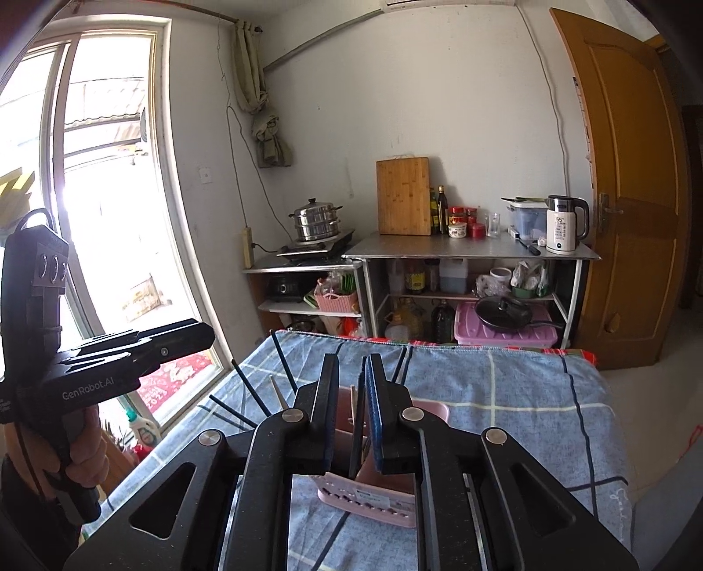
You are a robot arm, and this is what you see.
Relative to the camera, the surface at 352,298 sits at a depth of 1.35m.
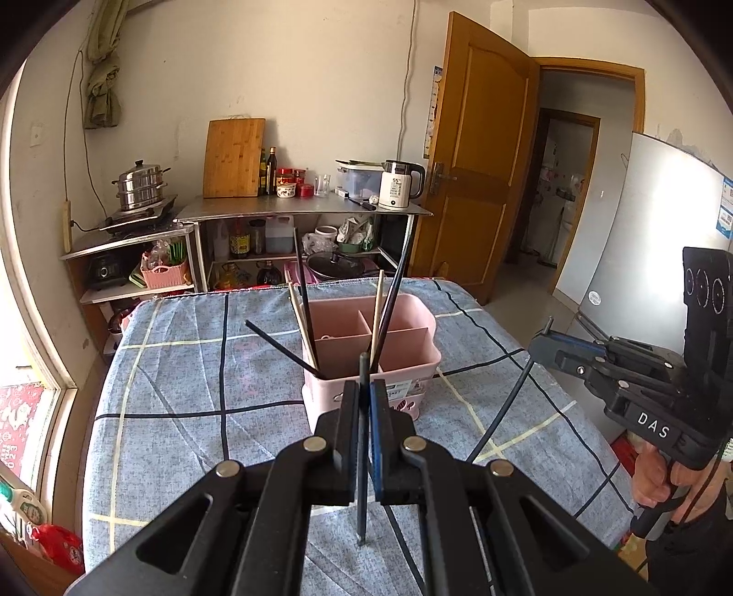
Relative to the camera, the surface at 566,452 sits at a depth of 0.31m.
